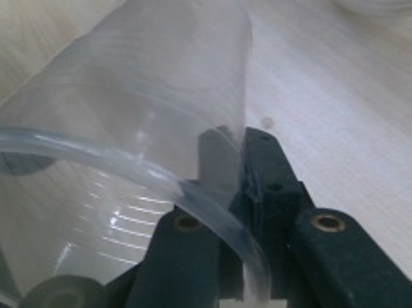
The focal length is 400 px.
Pixel (x=251, y=95) appears at a camera distance of 0.198 m.
The z-distance from the camera to pixel (x=253, y=268) is 0.080 m.
Measured from the camera, the closer of pixel (x=354, y=39) and pixel (x=113, y=4) is pixel (x=354, y=39).
In this image, the depth of pixel (x=33, y=211) is roughly 0.137 m.
The depth of pixel (x=346, y=129) minus the depth of pixel (x=31, y=247) comes out to 0.044 m.
The Euclidean distance from pixel (x=253, y=268) to pixel (x=354, y=39) measures 0.150 m.
